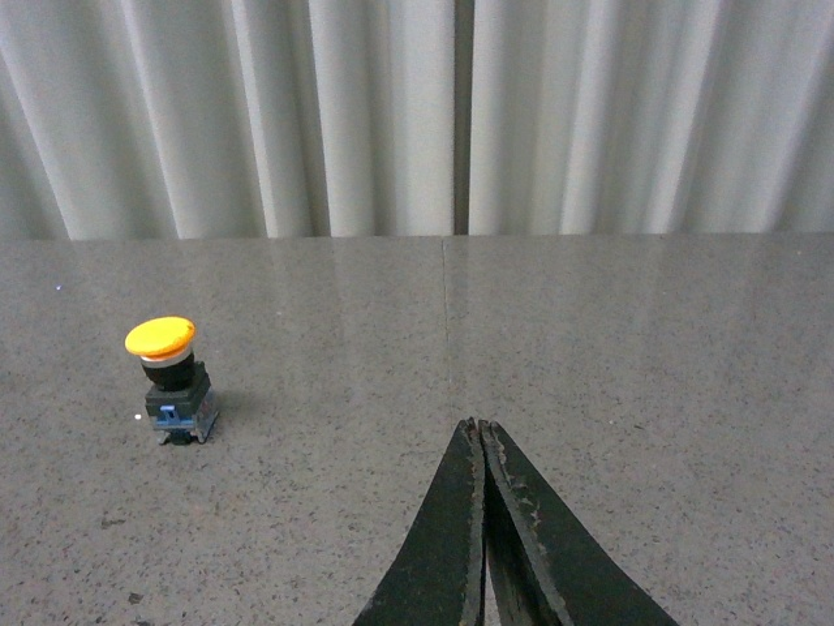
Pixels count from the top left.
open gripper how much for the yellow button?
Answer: around 37 millimeters
